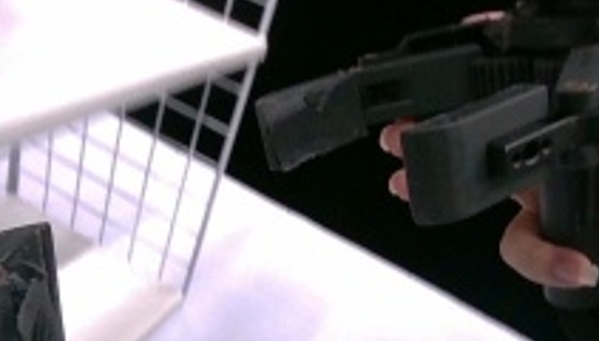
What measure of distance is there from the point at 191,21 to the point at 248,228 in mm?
241

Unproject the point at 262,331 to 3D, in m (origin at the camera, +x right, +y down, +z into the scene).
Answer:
(-0.026, 0.115, 0.431)

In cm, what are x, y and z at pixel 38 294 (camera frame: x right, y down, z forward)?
(-3.5, 1.6, 8.1)

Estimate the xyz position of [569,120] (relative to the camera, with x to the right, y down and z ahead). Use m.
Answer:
(0.074, -0.013, 0.172)

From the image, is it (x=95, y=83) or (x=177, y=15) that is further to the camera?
(x=177, y=15)

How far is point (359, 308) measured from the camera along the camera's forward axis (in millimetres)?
493

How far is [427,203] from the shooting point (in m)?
0.153

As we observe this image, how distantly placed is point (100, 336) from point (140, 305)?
0.128ft

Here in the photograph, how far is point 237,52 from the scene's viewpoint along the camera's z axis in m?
0.316

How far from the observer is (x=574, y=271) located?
0.731 feet

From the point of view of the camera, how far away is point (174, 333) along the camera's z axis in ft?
1.314

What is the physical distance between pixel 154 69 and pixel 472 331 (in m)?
0.376

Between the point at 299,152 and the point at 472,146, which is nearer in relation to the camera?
the point at 472,146

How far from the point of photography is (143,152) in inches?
23.06

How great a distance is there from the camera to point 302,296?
479 mm

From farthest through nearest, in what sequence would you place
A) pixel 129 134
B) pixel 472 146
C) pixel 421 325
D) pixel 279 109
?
pixel 129 134, pixel 421 325, pixel 279 109, pixel 472 146

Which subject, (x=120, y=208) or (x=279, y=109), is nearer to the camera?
(x=279, y=109)

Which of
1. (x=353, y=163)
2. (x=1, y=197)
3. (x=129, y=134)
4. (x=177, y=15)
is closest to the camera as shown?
(x=177, y=15)

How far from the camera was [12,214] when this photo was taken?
16.76 inches

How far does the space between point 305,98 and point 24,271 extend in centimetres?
14.4

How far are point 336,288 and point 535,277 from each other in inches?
11.06

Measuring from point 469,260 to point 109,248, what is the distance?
0.875m

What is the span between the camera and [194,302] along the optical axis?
43.2 cm
